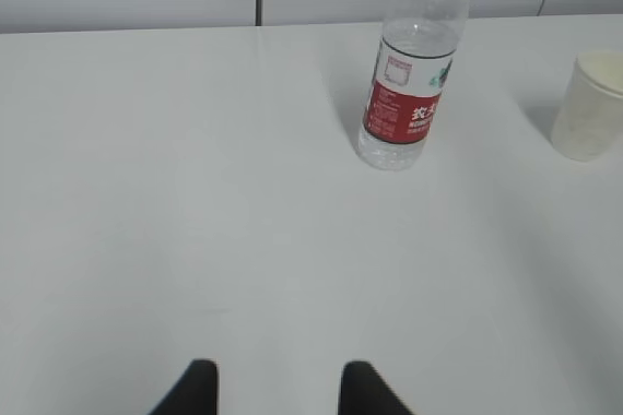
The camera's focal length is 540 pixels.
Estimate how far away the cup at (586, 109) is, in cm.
50.5
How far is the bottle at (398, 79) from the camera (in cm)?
44.7
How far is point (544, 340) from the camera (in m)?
0.39
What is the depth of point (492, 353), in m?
0.39
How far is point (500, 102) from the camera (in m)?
0.60
